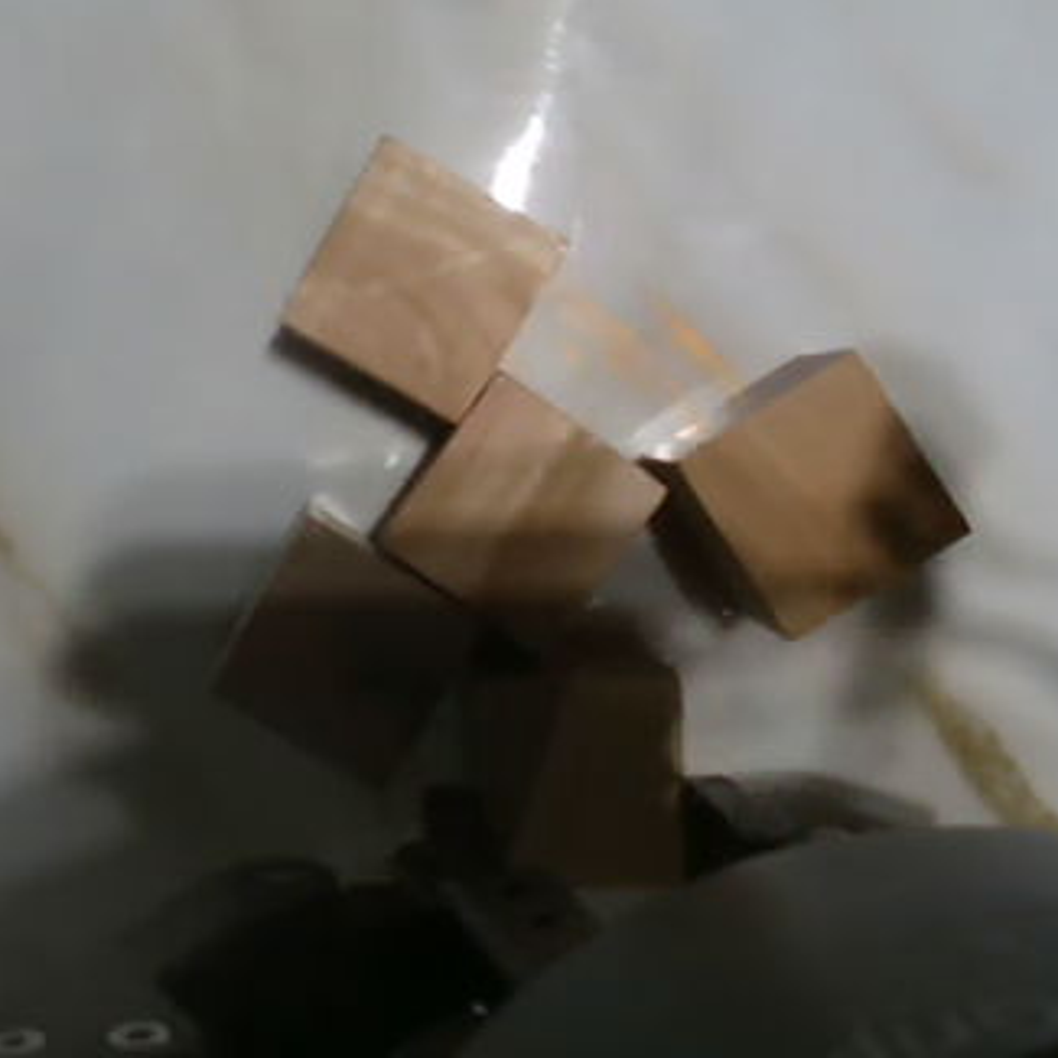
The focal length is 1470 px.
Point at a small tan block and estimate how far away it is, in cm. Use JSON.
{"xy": [431, 265], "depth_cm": 20.2}
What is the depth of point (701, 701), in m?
0.234
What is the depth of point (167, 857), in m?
0.237
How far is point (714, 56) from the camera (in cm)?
22.9
